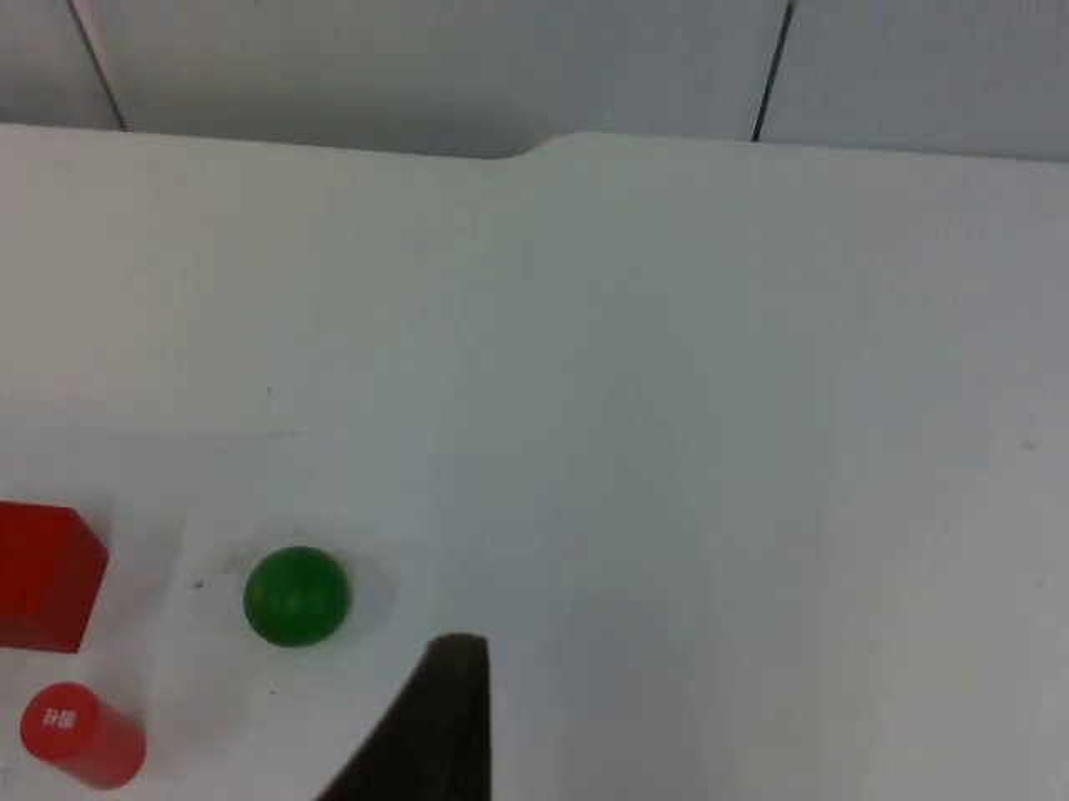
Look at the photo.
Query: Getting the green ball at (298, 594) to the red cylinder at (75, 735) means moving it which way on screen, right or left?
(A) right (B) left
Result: B
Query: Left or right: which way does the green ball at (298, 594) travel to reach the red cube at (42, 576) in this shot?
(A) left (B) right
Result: A
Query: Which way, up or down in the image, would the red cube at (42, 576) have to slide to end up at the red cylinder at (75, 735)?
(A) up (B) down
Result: B
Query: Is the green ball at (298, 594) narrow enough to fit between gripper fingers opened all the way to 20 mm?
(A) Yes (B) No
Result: B
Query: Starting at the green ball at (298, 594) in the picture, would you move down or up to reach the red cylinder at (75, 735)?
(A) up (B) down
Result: B
